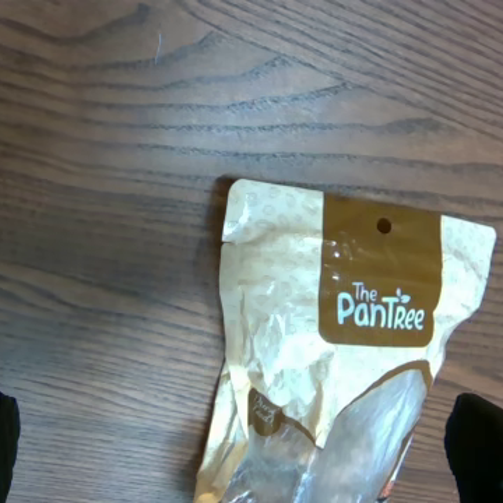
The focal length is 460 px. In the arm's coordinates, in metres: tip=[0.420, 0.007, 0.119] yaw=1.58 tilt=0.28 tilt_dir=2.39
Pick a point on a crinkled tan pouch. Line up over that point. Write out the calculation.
Crinkled tan pouch: pixel (355, 274)
Where the gripper would land: (173, 257)
Error right in the picture ~ 0.077 m
Error up in the picture ~ -0.002 m
Picture right, in the arm's axes = (cos(yaw), sin(yaw)) = (cos(1.58), sin(1.58)) = (-0.009, 1.000)
Picture up, in the arm's axes = (-sin(yaw), cos(yaw)) = (-1.000, -0.009)
Move = error right * picture right + error up * picture up = 0.077 * (-0.009, 1.000) + (-0.002) * (-1.000, -0.009) = (0.001, 0.077) m
Target = tip + move = (0.420, 0.007) + (0.001, 0.077) = (0.421, 0.084) m
Distance to move = sqrt(0.001**2 + 0.077**2) = 0.077 m
Already lined up (within 0.02 m)? 0.077 >= 0.02, so no
